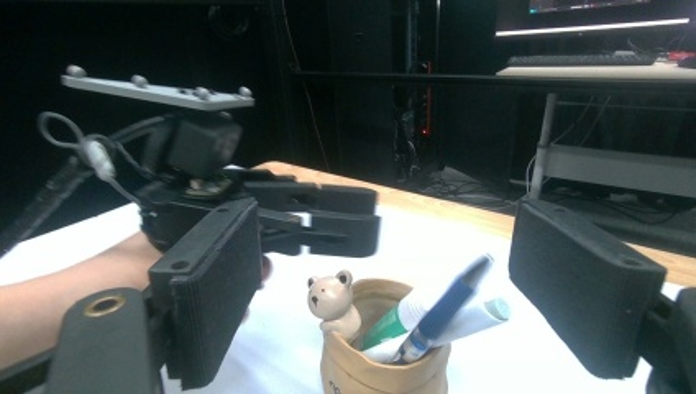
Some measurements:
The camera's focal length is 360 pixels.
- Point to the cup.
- (378, 370)
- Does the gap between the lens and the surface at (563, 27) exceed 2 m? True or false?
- False.
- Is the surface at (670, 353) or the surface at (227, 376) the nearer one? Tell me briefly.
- Closer: the surface at (670, 353)
